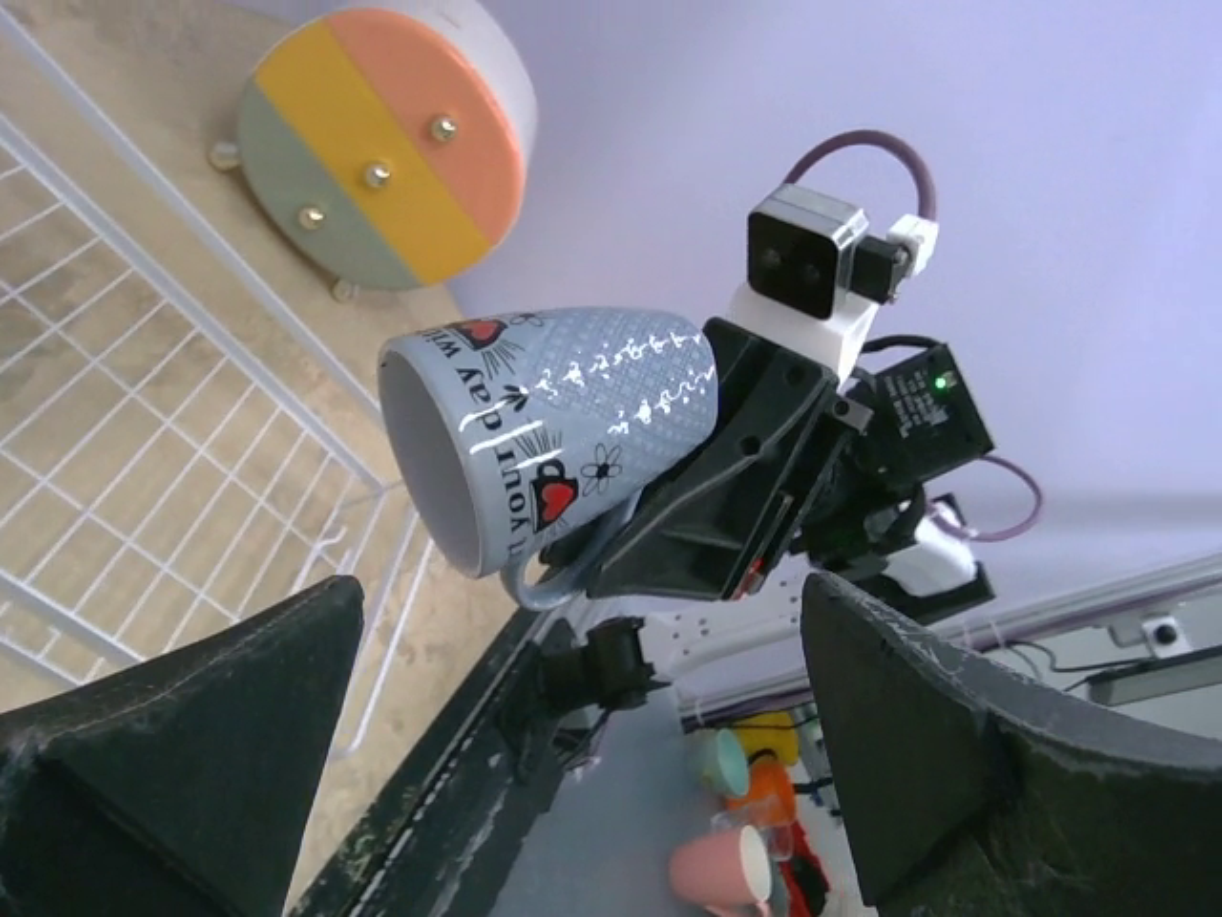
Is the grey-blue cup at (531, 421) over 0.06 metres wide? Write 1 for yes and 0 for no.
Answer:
1
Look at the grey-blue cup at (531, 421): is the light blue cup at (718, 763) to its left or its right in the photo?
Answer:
right
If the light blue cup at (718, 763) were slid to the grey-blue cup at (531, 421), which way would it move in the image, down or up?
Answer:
up
